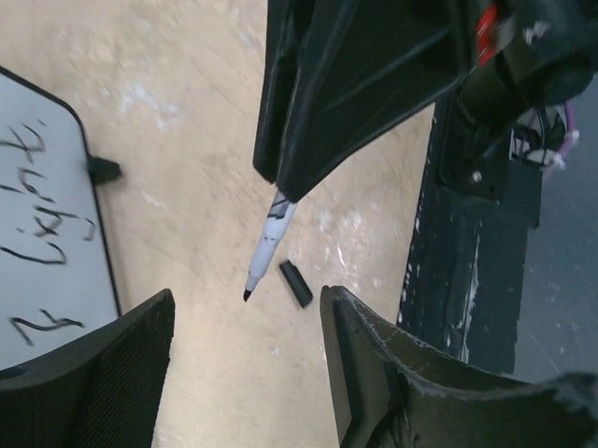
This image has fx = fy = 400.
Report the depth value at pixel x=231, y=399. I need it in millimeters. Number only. 308
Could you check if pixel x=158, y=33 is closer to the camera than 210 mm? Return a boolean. false
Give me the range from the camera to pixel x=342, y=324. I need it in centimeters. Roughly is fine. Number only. 11
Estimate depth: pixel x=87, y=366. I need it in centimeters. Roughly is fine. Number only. 7
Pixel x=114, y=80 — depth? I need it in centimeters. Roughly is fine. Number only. 35
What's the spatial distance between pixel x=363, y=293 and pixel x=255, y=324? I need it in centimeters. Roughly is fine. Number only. 10
